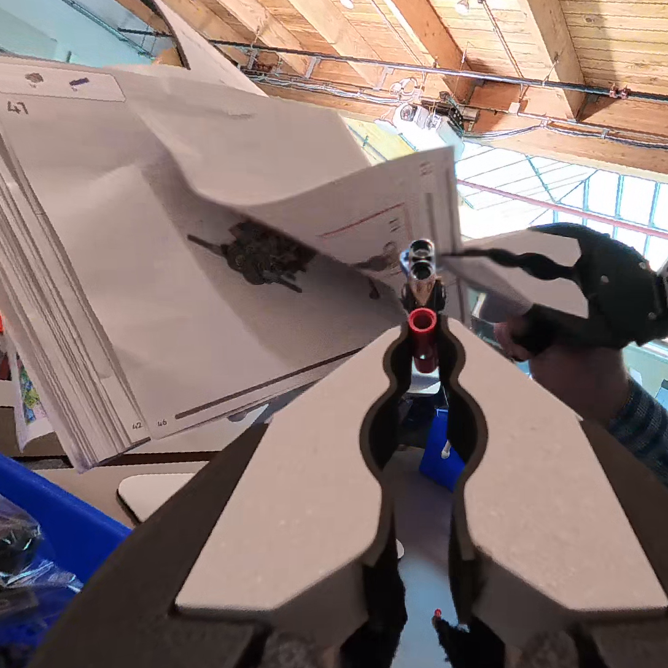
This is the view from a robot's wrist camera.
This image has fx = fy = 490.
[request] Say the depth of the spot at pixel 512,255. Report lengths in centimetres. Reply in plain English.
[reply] 30 cm.
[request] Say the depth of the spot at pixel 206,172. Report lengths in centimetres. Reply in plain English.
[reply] 30 cm.
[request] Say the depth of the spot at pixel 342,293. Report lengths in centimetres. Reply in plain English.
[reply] 33 cm.
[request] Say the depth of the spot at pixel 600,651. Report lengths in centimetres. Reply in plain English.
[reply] 5 cm.
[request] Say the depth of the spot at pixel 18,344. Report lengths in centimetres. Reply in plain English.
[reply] 25 cm.
